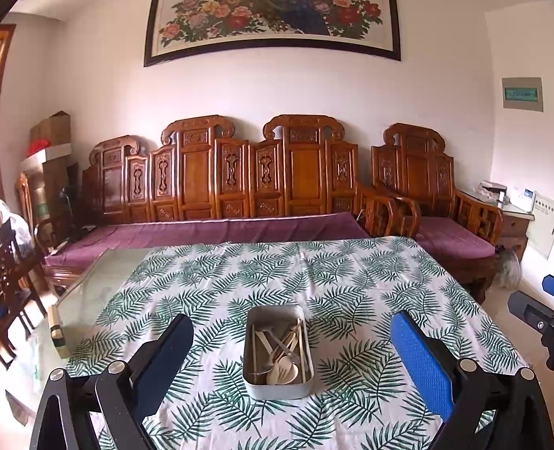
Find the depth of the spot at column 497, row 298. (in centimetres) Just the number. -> 116.2
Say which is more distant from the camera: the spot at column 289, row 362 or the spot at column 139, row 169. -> spot at column 139, row 169
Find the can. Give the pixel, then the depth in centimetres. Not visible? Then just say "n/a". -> n/a
